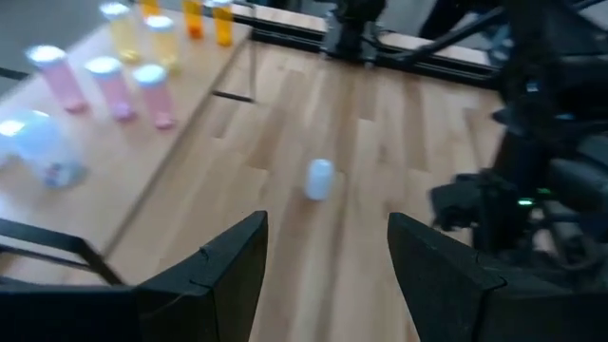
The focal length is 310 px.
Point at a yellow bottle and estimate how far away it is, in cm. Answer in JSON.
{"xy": [121, 31], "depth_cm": 36.3}
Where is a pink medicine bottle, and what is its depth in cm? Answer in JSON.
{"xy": [150, 74], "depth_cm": 28.4}
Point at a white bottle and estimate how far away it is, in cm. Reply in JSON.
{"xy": [319, 180], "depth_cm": 43.2}
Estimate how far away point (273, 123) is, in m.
0.56
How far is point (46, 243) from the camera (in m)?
0.20
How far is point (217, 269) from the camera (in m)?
0.07
